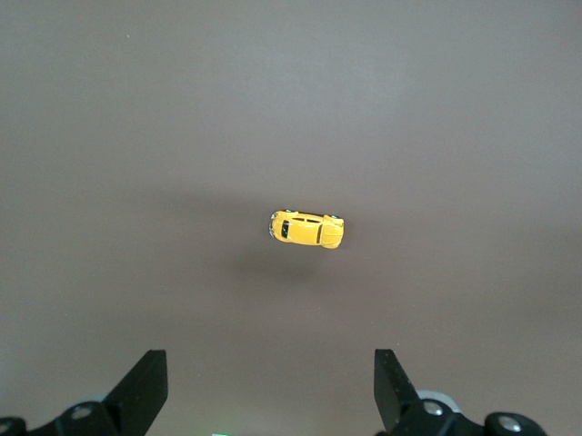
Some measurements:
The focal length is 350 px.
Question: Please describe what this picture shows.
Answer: The picture shows a small yellow toy car on a plain grey surface, with two black gripper fingers visible at the bottom edge.

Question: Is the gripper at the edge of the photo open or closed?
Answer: The gripper is open.

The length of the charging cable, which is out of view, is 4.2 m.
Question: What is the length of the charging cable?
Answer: 4.2 m

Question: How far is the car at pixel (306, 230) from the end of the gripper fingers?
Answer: 34.5 cm

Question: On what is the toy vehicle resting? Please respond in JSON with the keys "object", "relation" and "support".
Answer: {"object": "toy car", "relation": "on", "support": "grey surface"}

